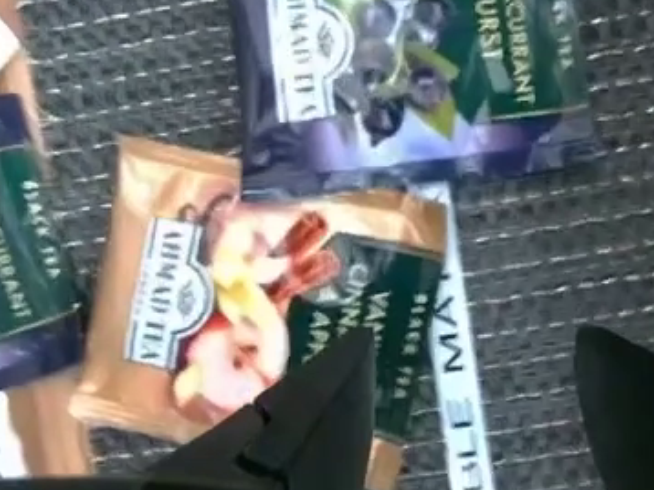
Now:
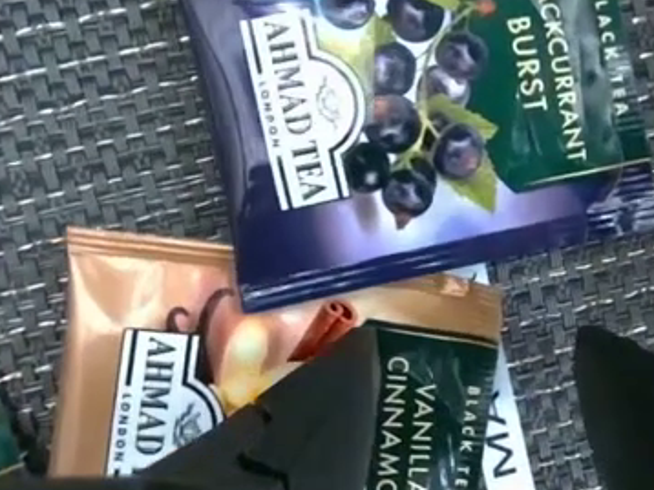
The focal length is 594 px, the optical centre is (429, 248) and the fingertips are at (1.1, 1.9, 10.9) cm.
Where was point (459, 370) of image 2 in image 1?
[413, 279]
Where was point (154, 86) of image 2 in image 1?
[202, 31]
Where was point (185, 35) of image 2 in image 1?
out of view
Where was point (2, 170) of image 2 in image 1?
[88, 88]
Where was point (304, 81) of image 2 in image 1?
[308, 23]
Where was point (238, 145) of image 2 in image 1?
[255, 73]
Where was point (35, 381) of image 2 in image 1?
[92, 249]
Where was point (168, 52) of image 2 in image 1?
[216, 5]
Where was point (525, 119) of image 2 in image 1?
[483, 65]
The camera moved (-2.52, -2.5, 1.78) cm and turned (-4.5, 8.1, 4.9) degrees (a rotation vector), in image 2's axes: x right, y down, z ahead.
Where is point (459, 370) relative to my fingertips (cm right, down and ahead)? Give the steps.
Same point in image 1: (413, 279)
Lens distortion: small
Without the rotation = (413, 279) rotated by (4.5, -8.1, -4.9) degrees = (329, 237)
Parallax in y = 237 - 370 = -133 px
Pixels from centre = 237 - 248 = -11 px
Depth = (focal length · move down - pixels from centre · move ahead) / parallax = (594 · (-2.5) - (-11) · 1.78) / (-133) = (-1485 - (-19.58)) / (-133) = -1465.42 / (-133) = 11.0 cm
Right of the camera = (x - centre x) · depth / focal length = (459 - 429) · 11.0 / 594 = 0.6 cm
Down from the camera = (y - centre y) · depth / focal length = (370 - 248) · 11.0 / 594 = 2.3 cm
From the fingertips = (right, down, depth) - fingertips = (0.6, 2.3, 11.0) - (1.1, 1.9, 10.9) = (-0.5, 0.4, 0.1) cm
Between the fingers? yes
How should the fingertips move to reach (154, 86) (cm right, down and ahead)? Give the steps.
Same point in image 1: (202, 31)
Lens distortion: small
Without the rotation = (202, 31) rotated by (4.5, -8.1, -4.9) degrees = (68, -15)
Parallax in y = -15 - 86 = -101 px
Pixels from centre = -15 - 248 = -263 px
Depth = (focal length · move down - pixels from centre · move ahead) / parallax = (594 · (-2.5) - (-263) · 1.78) / (-101) = (-1485 - (-468.14)) / (-101) = -1016.86 / (-101) = 10.1 cm
Right of the camera = (x - centre x) · depth / focal length = (154 - 429) · 10.1 / 594 = -4.7 cm
Down from the camera = (y - centre y) · depth / focal length = (86 - 248) · 10.1 / 594 = -2.8 cm
From the fingertips = (right, down, depth) - fingertips = (-4.7, -2.8, 10.1) - (1.1, 1.9, 10.9) = (-5.8, -4.7, -0.8) cm
Between the fingers? no
